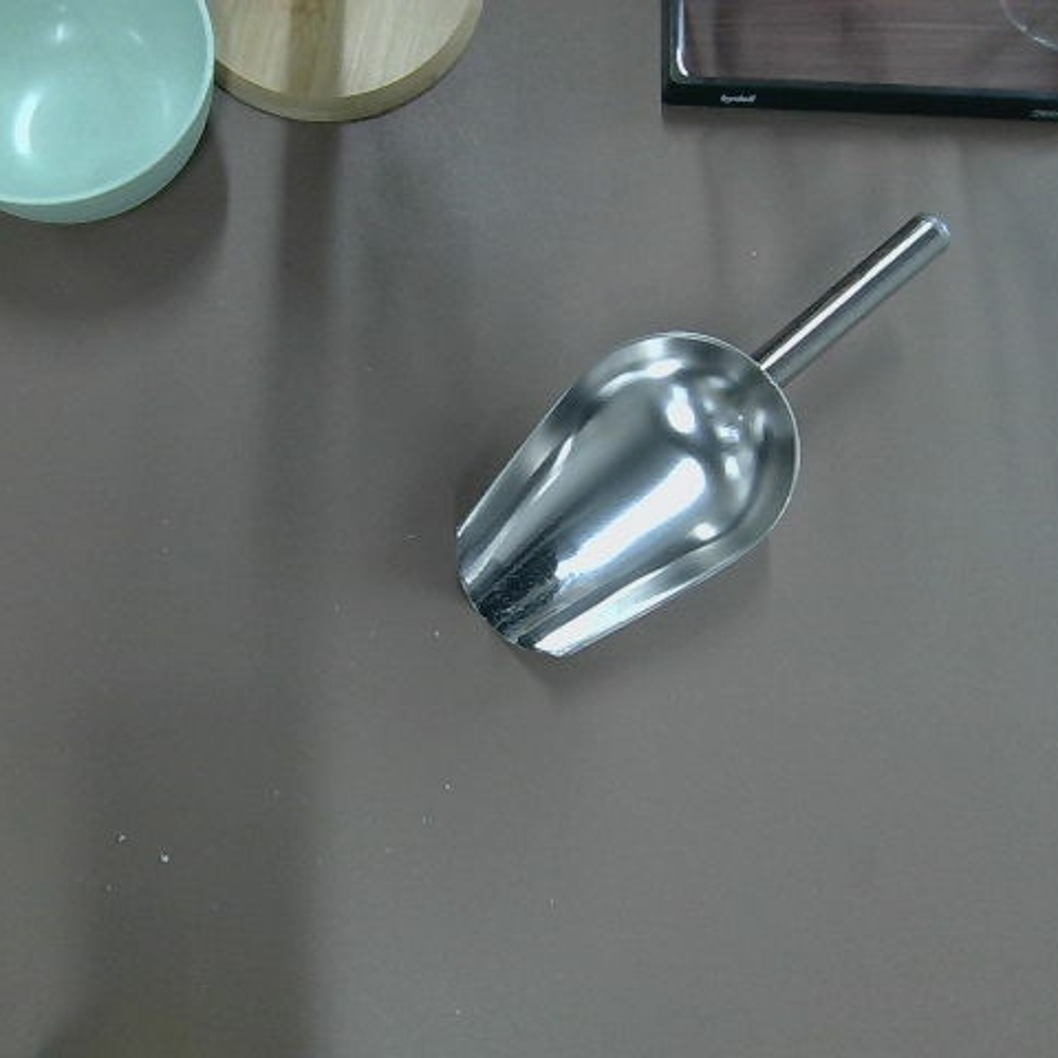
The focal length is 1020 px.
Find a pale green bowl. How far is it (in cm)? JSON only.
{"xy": [49, 91], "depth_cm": 46.6}
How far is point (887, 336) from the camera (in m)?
0.459
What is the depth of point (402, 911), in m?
0.411
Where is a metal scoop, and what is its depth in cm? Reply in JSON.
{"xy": [642, 497], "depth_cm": 41.9}
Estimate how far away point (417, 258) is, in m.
0.463
